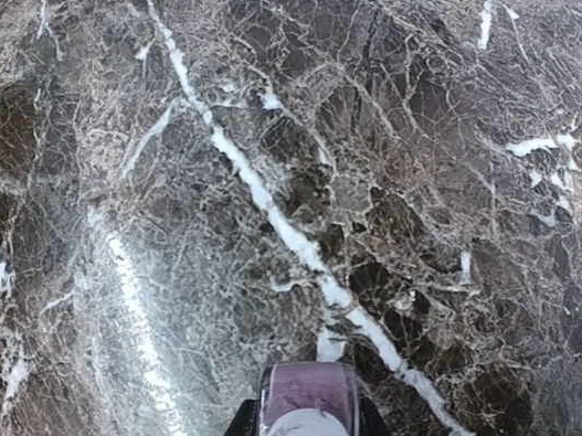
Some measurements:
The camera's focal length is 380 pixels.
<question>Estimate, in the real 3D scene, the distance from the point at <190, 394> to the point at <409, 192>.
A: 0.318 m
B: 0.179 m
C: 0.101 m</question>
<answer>C</answer>
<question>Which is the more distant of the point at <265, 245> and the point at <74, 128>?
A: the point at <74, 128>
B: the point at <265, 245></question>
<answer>A</answer>
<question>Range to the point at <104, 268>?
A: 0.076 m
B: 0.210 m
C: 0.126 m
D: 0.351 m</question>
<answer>C</answer>
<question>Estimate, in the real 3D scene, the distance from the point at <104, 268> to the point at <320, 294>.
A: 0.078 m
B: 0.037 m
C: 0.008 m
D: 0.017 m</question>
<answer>A</answer>
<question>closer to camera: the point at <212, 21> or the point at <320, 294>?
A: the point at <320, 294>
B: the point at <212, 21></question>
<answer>A</answer>
